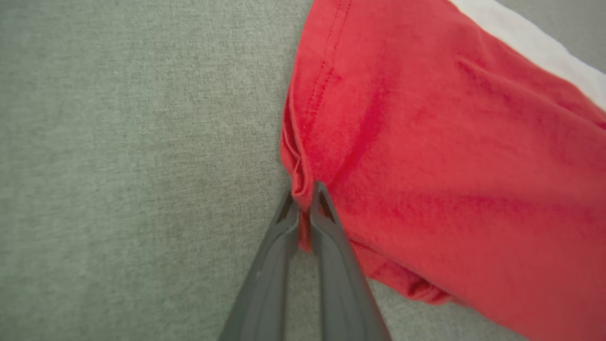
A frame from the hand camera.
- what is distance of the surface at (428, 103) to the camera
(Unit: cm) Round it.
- 11 centimetres
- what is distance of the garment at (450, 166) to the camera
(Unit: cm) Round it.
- 10 centimetres
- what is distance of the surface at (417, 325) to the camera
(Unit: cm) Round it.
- 9 centimetres
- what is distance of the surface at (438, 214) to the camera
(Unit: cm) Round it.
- 10 centimetres
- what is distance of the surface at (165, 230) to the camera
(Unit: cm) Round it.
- 8 centimetres
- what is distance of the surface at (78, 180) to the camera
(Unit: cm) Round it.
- 8 centimetres
